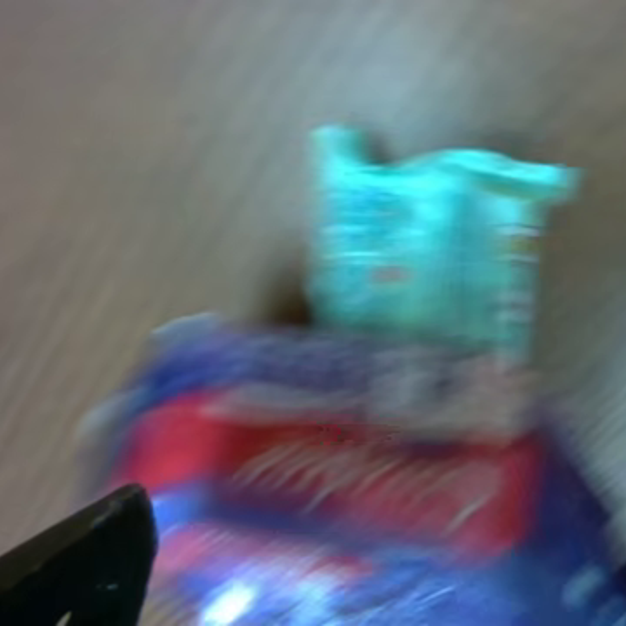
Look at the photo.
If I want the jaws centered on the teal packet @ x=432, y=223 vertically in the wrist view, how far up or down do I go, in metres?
0.021 up
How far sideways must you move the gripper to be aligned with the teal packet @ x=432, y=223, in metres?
0.011 right
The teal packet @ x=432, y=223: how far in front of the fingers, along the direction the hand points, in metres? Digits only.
0.105
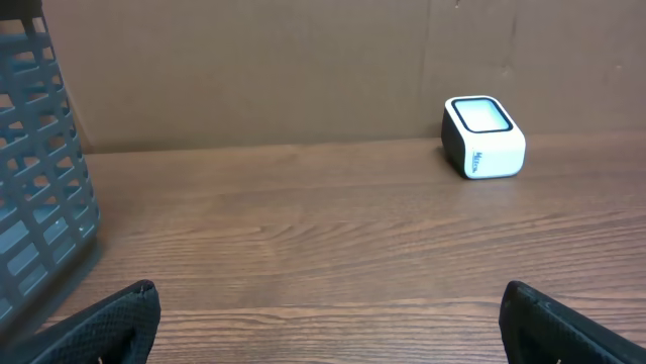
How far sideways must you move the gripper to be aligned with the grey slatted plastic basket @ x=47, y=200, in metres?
0.237 left
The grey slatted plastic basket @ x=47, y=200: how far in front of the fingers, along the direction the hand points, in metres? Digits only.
0.172
